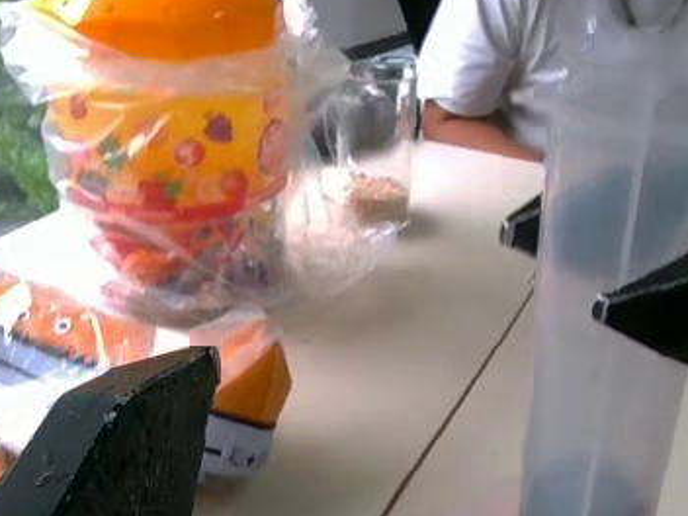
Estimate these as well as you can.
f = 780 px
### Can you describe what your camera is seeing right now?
I see a pale tabletop holding a plastic-wrapped orange and yellow container with fruit pictures, an orange and white package with cartoon faces, and a clear glass vessel with some tan grainy contents. A tall translucent cylinder stands on the right, near black gripper tips. Someone in a white top is at the far side of the table, and there is greenery at the left edge.

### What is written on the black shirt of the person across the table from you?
The top is white, not black, and I see no writing on it.

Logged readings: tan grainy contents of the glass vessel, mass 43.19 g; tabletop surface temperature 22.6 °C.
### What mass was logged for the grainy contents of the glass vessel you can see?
43.19 g

### I want to know how far pixel (147, 32) is from the camera. [meters] Answer in JSON.
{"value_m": 0.420}

### Please tell me whether pixel (128, 53) or the point at (604, 352) is farther from the camera. Answer in JSON.
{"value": "pixel (128, 53)"}

### What is the depth value of pixel (665, 434) (meters)? Answer in JSON.
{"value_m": 0.182}

